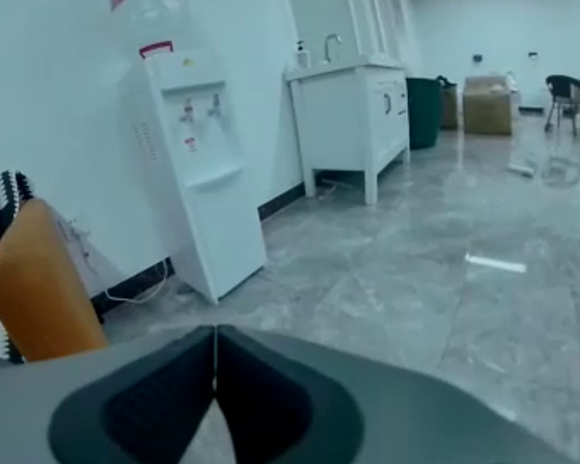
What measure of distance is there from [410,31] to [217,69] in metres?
4.730

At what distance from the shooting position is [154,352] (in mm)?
79

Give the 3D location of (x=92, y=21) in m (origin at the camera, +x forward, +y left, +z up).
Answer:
(0.532, 0.639, 0.724)

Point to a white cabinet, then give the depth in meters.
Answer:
(360,123), 1.319 meters

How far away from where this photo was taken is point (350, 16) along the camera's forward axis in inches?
90.66

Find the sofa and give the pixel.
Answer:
(40, 285)

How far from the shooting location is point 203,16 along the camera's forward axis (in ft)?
2.844

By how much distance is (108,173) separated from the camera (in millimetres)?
741

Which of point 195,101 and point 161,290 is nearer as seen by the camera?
point 195,101

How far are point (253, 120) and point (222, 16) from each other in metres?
0.546

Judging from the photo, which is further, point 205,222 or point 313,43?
point 313,43

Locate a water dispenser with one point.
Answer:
[191,183]

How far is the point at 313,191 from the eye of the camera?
67.53 inches

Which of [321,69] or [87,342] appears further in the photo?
[321,69]

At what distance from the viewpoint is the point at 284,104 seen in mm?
1412

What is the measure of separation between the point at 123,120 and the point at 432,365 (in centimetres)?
121.9

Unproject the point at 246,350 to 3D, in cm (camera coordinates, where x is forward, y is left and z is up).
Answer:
(9.0, 1.4, -4.3)

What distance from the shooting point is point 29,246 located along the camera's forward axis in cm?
20.8

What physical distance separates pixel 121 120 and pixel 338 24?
2410 millimetres

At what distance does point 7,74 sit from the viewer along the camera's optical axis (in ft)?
1.254
